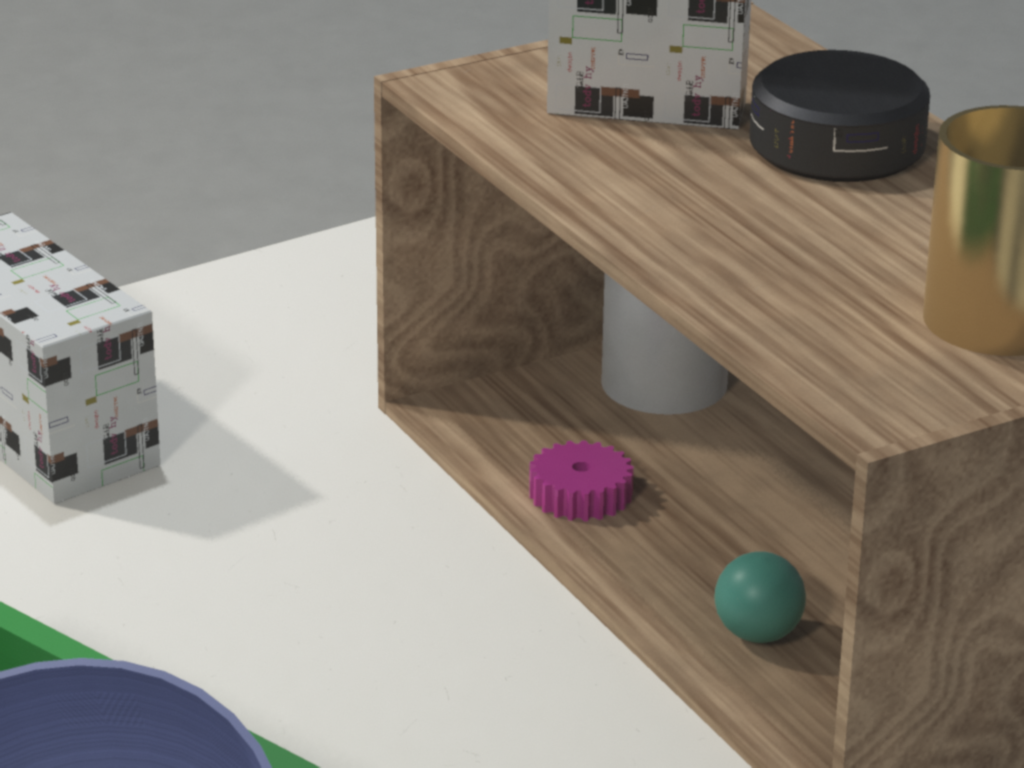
Q: Report the depth value at the box near <71, 370>.
A: 1.49 m
Q: 1.1 m: is the gear near <581, 480> farther than that from the camera?
A: yep
Q: Please tell me the depth of the can near <839, 115> as seen from the camera.
A: 1.40 m
Q: What's the distance from my viewpoint to the spot at pixel <704, 462>?
A: 1.55 m
Q: Find the distance between the ball near <760, 597> and the camera.
A: 1.38 m
Q: I want to know how far the spot at pixel <721, 734> is from the camera.
A: 1.35 m
Q: What's the depth to the spot at pixel <974, 55>?
A: 4.28 m
